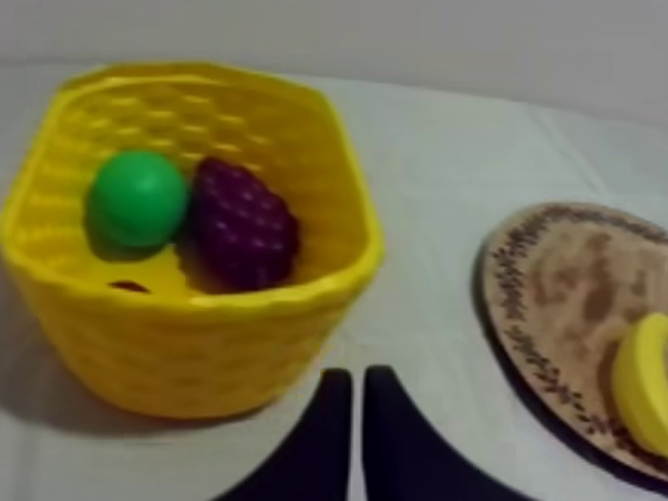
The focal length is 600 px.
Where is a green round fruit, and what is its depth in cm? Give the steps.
Position in the image: (137, 198)
Endpoints: (117, 250), (157, 153)
Size in the image = √((157 − 117)² + (250 − 153)²) = 105 px
Physical size ≈ 6.8 cm
Distance = focal length × physical size ÷ size in the image = 600 × 6.8 ÷ 105 = 38.9 cm
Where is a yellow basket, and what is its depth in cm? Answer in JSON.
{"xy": [190, 342], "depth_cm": 23.6}
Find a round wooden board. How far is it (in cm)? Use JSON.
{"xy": [587, 282], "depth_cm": 43.9}
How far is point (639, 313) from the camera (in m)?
0.419
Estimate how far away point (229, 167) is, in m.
0.399
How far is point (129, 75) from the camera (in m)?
0.379
